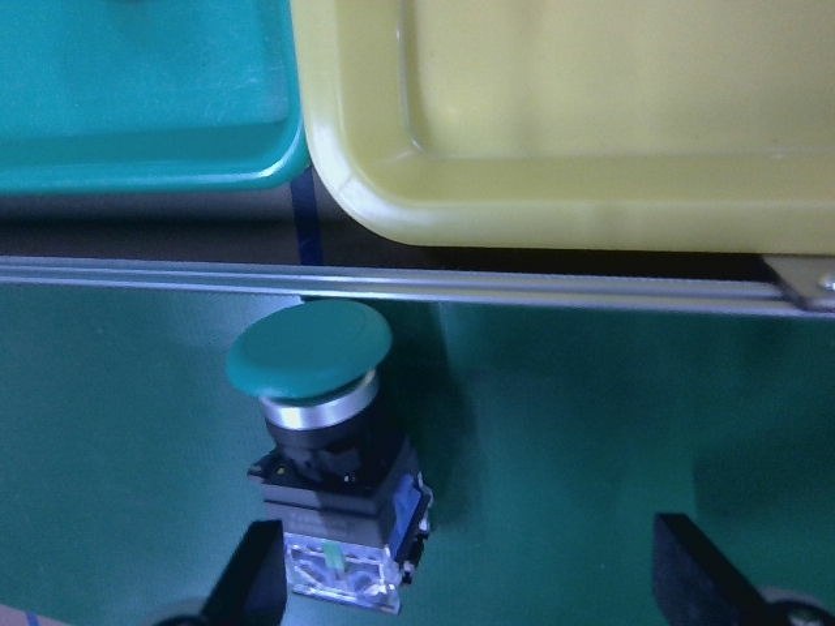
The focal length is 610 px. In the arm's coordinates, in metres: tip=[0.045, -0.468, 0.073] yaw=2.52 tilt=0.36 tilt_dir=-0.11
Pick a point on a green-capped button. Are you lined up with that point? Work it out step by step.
Green-capped button: at (311, 348)
Going straight down, the gripper lands at: (474, 507)
Offset right in the picture: about -0.036 m
Offset up in the picture: about 0.052 m
Picture right, in the arm's axes = (cos(yaw), sin(yaw)) = (cos(2.52), sin(2.52)) = (-0.813, 0.582)
Picture up, in the arm's axes = (-sin(yaw), cos(yaw)) = (-0.582, -0.813)
Move = offset right * picture right + offset up * picture up = -0.036 * (-0.813, 0.582) + 0.052 * (-0.582, -0.813) = (-0.001, -0.063) m
Goal = tip + move = (0.045, -0.468) + (-0.001, -0.063) = (0.044, -0.531) m
Distance to move = sqrt((-0.001)^2 + (-0.063)^2) = 0.063 m
Lined up (within 0.02 m)? 0.063 >= 0.02, so no
